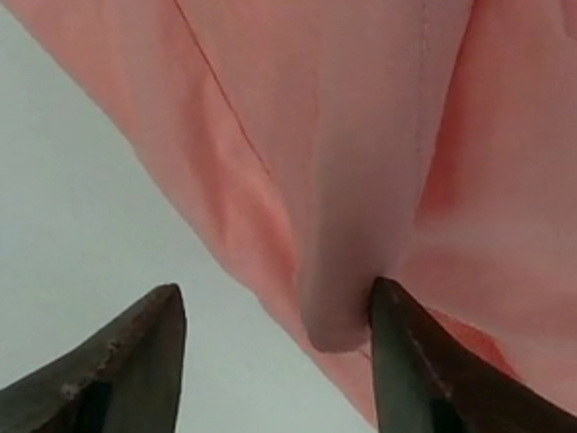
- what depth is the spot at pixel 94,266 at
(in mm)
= 242
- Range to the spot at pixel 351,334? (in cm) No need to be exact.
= 17
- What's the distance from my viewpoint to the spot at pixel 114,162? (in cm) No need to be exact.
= 22
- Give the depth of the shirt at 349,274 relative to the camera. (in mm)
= 162
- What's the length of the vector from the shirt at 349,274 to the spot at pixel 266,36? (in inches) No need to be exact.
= 2
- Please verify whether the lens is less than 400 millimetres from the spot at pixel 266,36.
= Yes.
